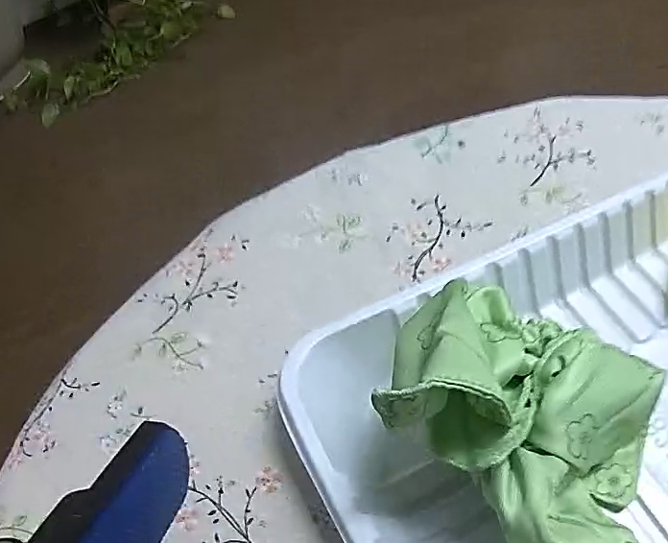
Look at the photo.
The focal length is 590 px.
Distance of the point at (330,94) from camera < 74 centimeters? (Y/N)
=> N
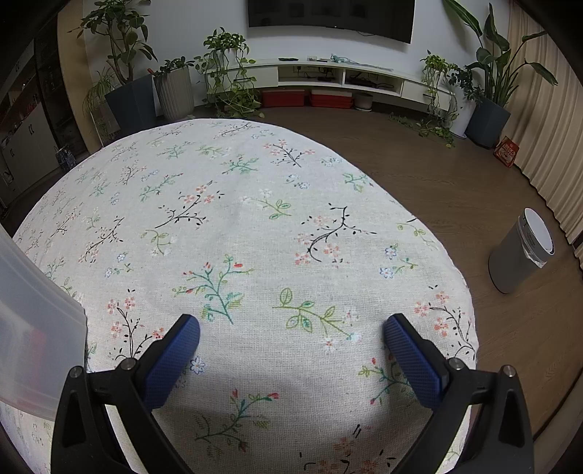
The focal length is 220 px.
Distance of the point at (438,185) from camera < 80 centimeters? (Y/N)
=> N
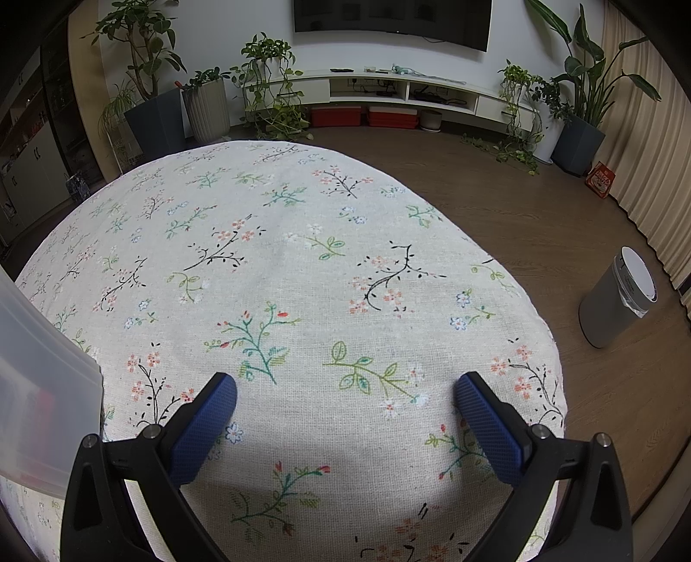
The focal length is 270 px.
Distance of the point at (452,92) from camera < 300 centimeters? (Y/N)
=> Y
